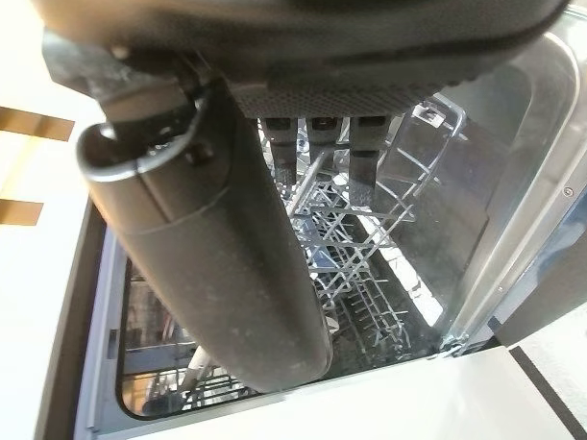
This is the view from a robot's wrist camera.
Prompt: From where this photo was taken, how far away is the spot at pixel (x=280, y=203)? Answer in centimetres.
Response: Approx. 6.7 cm

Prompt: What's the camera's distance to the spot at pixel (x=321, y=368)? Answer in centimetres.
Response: Approx. 9.1 cm

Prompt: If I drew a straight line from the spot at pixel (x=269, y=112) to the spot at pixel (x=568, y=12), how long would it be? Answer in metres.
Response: Approx. 0.242 m

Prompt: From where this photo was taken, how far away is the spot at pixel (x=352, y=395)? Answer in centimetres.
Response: Approx. 35.8 cm

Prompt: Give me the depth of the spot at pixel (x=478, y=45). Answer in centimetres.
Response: Approx. 4.9 cm

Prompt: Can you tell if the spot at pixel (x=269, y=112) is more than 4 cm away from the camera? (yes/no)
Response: Yes

